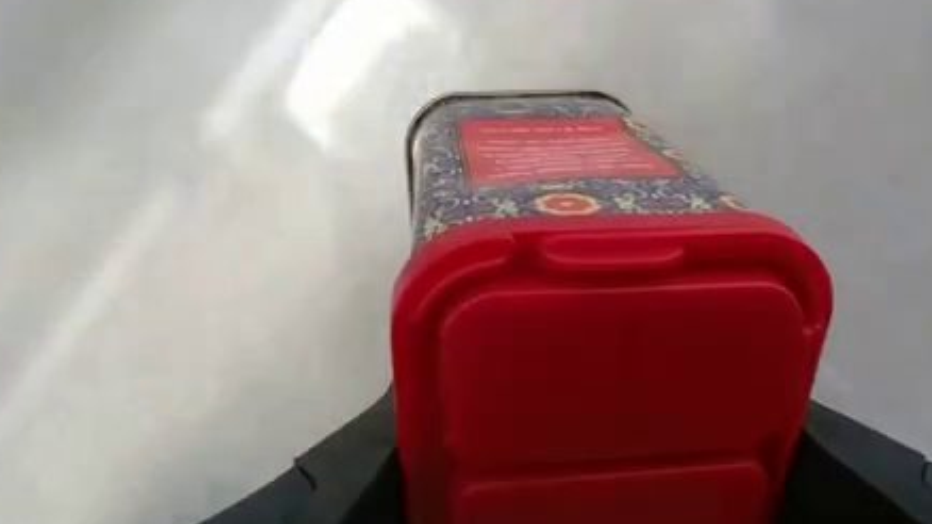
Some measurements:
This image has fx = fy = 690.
The distance from the gripper fingertips to the red-lidded paprika tin at pixel (609, 414) is what?
Answer: 0.04 m
